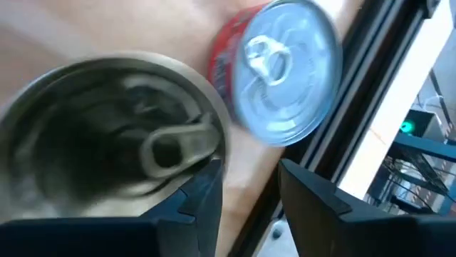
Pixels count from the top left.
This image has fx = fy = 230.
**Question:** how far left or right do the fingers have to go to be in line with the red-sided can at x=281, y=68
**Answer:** My estimate is 17 millimeters right.

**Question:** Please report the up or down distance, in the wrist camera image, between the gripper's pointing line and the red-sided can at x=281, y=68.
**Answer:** I'd say 42 millimeters up.

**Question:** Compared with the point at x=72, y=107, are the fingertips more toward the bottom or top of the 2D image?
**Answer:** The fingertips are closer to the bottom edge than the point at x=72, y=107.

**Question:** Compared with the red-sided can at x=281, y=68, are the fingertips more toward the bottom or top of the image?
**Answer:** The fingertips are closer to the bottom edge than the red-sided can at x=281, y=68.

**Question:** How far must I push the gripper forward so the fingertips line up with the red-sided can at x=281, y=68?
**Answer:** Estimated 40 millimeters.

